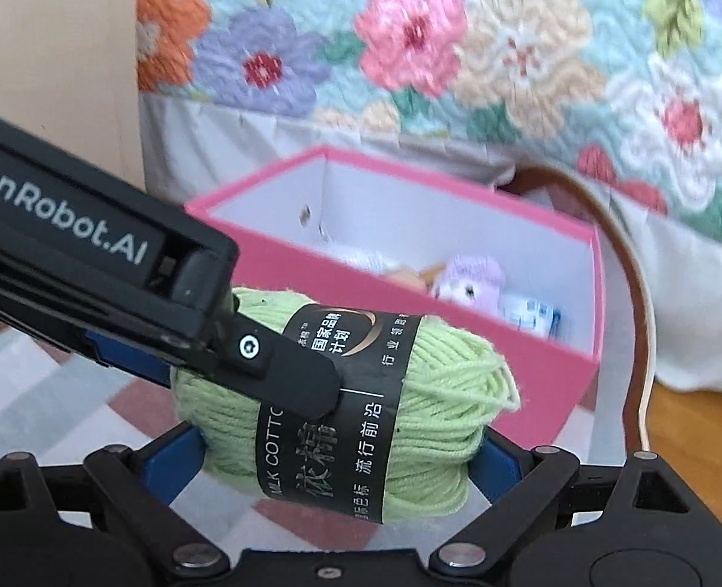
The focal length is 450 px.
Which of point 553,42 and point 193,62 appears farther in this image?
point 193,62

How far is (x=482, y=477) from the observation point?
0.112 m

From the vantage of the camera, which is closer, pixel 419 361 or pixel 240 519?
pixel 419 361

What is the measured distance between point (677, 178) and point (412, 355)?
35.2 centimetres

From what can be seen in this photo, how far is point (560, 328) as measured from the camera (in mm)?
379

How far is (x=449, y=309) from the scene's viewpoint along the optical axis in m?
0.237

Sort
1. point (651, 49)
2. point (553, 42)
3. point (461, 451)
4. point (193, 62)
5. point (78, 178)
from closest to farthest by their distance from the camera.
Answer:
point (78, 178) < point (461, 451) < point (651, 49) < point (553, 42) < point (193, 62)

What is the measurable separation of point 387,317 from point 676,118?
0.351 metres

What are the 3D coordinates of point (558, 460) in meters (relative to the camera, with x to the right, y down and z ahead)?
(0.044, 0.036, 0.086)

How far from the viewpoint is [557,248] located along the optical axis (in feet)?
1.268

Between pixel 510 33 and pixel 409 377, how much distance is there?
37.9cm

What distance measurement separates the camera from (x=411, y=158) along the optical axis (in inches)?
19.99

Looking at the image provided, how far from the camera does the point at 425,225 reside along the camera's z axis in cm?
44.0

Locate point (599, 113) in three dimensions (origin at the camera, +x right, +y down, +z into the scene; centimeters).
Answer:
(21.7, -16.5, 34.1)

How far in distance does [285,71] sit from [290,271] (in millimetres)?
328

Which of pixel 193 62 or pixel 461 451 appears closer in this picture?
pixel 461 451

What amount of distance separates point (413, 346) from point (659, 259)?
1.175 ft

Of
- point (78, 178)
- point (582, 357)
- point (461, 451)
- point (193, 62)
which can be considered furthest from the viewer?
point (193, 62)

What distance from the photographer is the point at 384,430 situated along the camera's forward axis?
0.363 feet

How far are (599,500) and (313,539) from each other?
186 mm

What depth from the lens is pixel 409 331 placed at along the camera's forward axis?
122mm

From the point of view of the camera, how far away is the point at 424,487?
4.58 inches

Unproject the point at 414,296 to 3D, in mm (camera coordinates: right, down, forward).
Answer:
(29, 2, 243)
